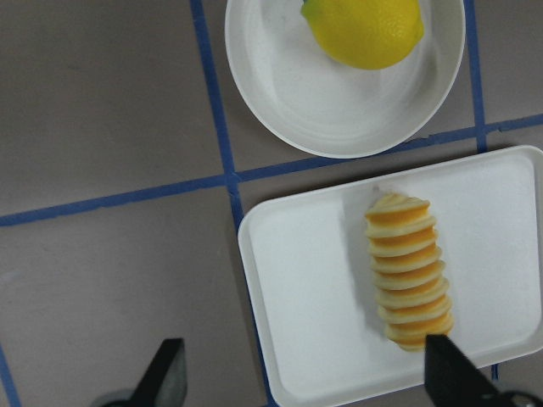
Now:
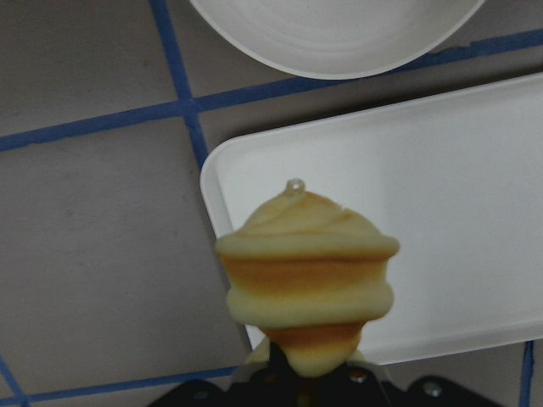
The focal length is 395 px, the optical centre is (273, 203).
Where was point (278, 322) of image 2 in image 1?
moved
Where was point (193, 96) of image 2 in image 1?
[236, 170]
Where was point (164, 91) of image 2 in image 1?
[214, 167]
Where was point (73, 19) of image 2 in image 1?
[151, 115]
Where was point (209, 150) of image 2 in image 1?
[244, 212]
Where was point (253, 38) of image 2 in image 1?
[286, 130]
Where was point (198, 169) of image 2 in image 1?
[235, 226]
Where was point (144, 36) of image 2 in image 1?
[203, 128]
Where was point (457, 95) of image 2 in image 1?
[423, 170]
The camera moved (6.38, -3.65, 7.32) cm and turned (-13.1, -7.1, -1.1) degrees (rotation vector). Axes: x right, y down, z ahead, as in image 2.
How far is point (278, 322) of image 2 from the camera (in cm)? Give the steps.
Same point in image 1: it moved, so can't triangulate
Depth by eye: about 11.4 cm
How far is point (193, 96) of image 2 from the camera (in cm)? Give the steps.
Same point in image 1: (236, 170)
Lens distortion: small
With the camera's turn undone = (236, 170) rotated by (13.1, 7.1, 1.1) degrees = (286, 76)
Shift in x = 286 - 193 = 93 px
Pixels from centre = 286 - 273 = 13 px
Depth = (focal length * move right - pixels from centre * move ahead) / shift = (395 * 6.38 - 13 * 7.32) / 93 = (2520.1 - 95.16) / 93 = 2424.94 / 93 = 26.1 cm
